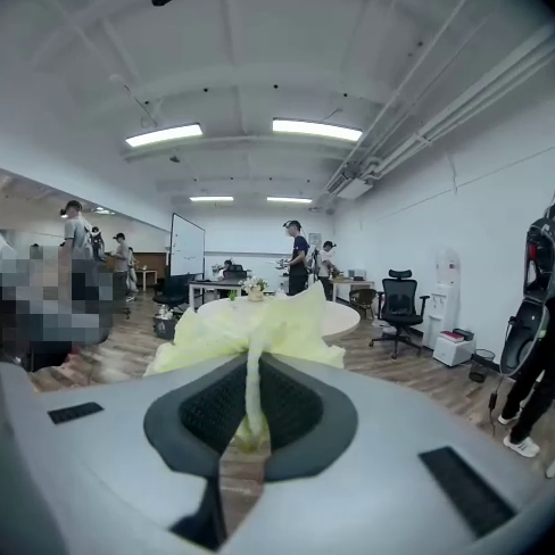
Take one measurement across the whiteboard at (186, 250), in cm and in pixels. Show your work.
Physical size ≈ 90.4 cm
Endpoints: (186, 273), (188, 220)
Size in the image = √((188 - 186)² + (273 - 220)²) = 53 px
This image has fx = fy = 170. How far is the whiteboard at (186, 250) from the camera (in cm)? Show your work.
Distance from the camera = focal length · physical size / size in the image = 170 · 90.4 / 53 = 290.0 cm
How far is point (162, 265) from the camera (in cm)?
510.3
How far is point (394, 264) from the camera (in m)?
2.890
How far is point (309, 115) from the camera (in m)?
2.279
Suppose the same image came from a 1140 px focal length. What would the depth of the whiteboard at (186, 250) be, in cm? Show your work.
Distance from the camera = focal length · physical size / size in the image = 1140 · 90.4 / 53 = 1944.5 cm
